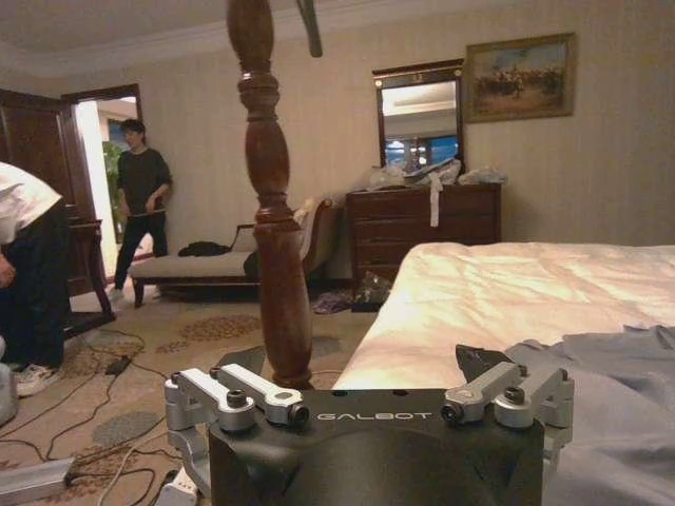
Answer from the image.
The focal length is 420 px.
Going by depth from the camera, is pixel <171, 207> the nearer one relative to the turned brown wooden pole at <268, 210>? No
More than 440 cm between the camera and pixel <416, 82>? No
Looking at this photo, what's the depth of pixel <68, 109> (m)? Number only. 4.412
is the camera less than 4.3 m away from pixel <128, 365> Yes
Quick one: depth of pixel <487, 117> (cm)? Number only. 349.2
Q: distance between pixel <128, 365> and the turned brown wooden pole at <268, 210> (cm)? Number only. 205.8
